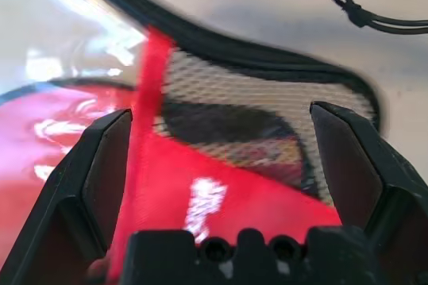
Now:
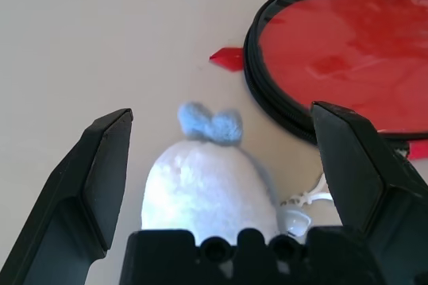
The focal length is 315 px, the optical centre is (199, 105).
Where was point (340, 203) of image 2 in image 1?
on the gripper
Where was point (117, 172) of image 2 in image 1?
on the gripper
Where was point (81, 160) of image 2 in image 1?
on the gripper
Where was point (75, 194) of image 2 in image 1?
on the gripper
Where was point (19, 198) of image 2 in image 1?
out of view
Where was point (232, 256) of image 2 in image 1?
on the gripper
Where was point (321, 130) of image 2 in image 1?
on the gripper
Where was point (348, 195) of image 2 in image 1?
on the gripper
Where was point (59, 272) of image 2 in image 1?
on the gripper
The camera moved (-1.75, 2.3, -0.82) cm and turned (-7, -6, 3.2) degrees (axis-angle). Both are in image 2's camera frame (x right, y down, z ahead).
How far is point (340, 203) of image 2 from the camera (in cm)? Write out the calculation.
Same point in image 1: it moves with the camera, so can't triangulate
Estimated depth: about 9.8 cm
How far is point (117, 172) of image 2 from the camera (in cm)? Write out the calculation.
Same point in image 1: it moves with the camera, so can't triangulate
Estimated depth: about 10.6 cm
